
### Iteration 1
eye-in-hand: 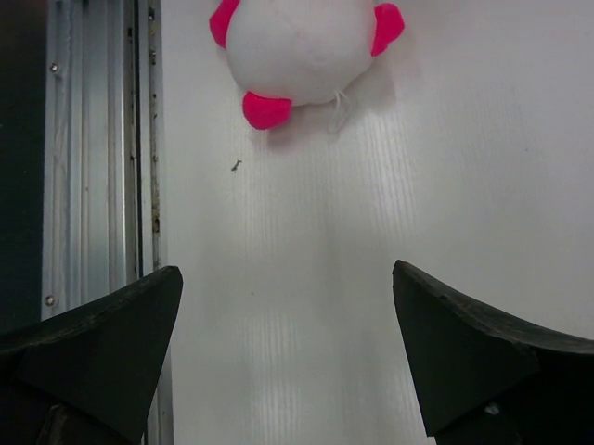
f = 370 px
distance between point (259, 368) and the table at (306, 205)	14.2 cm
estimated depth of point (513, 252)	28.2 cm
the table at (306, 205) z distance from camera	31.7 cm
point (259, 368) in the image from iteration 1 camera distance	30.4 cm

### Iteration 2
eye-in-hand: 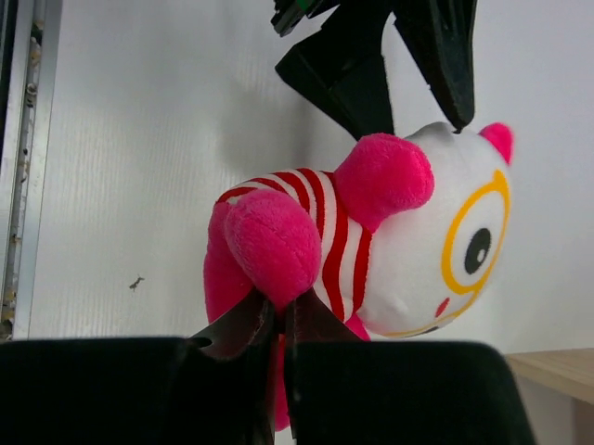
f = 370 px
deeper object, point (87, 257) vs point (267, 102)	point (267, 102)
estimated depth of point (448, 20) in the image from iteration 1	31.7 cm
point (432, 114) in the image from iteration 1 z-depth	30.9 cm
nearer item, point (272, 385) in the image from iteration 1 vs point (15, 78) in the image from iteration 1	point (272, 385) in the image from iteration 1
